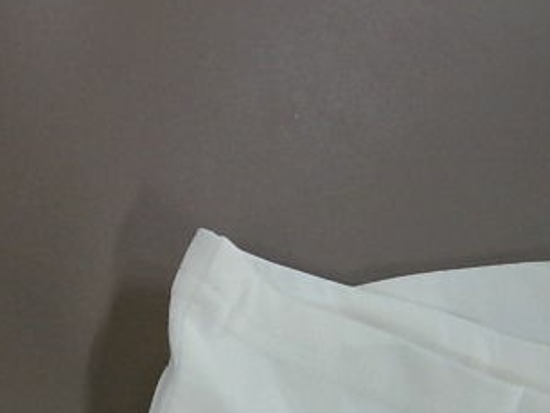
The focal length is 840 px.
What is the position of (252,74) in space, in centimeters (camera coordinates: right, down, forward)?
(-0.7, -4.3, 27.5)

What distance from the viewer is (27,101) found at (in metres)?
0.24

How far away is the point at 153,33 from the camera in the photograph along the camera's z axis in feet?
0.86

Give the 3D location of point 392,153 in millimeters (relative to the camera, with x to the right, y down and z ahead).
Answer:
(39, -18, 292)

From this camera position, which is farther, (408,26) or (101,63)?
(408,26)

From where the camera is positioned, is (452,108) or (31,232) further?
(452,108)

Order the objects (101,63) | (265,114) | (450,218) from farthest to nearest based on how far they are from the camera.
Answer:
1. (450,218)
2. (265,114)
3. (101,63)

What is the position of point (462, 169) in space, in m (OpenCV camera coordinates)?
(0.065, -0.013, 0.304)

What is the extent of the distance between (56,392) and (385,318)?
108mm

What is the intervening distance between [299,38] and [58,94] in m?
0.09

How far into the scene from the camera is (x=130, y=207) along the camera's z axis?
0.24m

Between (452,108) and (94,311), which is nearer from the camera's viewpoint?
(94,311)

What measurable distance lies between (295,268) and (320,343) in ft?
0.08

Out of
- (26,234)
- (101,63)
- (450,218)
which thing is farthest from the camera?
(450,218)

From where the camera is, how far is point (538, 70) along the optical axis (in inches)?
13.22

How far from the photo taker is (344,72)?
0.29 metres

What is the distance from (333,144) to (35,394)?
12.8cm

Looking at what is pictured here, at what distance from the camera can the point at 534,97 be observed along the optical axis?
33.1cm

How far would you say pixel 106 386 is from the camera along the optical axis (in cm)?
22.3

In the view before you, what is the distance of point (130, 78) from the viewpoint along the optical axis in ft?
0.83

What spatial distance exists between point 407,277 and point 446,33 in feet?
0.32

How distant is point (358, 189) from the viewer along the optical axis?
28.1 cm

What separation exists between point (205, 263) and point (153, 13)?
0.270 feet
